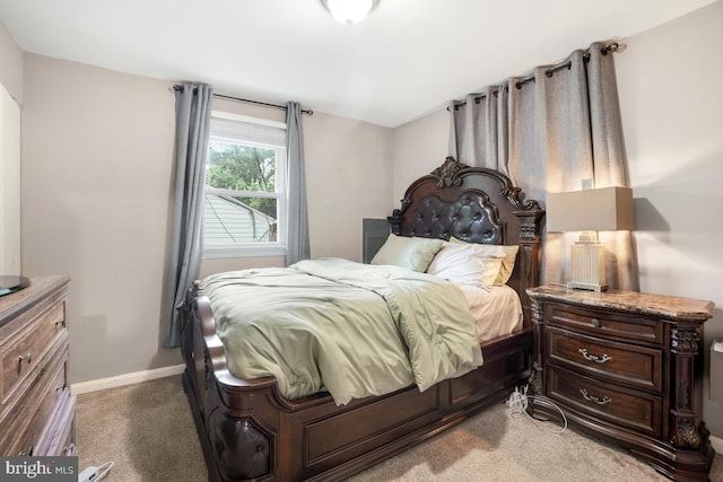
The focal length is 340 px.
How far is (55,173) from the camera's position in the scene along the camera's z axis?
2.46 meters

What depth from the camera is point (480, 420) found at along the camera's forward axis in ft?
6.85

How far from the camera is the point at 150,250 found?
2785 mm

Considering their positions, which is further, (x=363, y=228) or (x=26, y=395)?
(x=363, y=228)

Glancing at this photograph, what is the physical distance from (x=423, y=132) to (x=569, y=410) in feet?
9.28

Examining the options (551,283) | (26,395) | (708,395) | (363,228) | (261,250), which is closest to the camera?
(26,395)

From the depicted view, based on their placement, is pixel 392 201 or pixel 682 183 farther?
pixel 392 201

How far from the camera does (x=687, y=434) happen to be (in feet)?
5.20

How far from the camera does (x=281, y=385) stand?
1350 millimetres

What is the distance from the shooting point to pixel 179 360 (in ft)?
9.53

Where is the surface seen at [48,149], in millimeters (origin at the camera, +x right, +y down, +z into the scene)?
(-2266, -662, 2438)

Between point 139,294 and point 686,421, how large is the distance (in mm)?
3560

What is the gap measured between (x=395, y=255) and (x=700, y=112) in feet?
7.10

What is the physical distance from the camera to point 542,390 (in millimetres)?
2127

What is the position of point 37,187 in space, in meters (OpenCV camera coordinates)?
(-2.32, -0.38, 2.41)

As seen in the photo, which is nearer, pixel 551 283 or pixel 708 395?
pixel 708 395

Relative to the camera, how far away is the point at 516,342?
91.2 inches

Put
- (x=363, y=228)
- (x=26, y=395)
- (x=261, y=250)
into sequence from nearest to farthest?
(x=26, y=395) < (x=261, y=250) < (x=363, y=228)

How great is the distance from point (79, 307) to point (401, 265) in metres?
2.52

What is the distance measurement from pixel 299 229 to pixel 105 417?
2014mm

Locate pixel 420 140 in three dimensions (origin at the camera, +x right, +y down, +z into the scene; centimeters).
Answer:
(66, -111, 373)

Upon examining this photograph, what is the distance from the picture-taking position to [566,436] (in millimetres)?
1922

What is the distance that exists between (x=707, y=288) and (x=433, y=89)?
2.35m
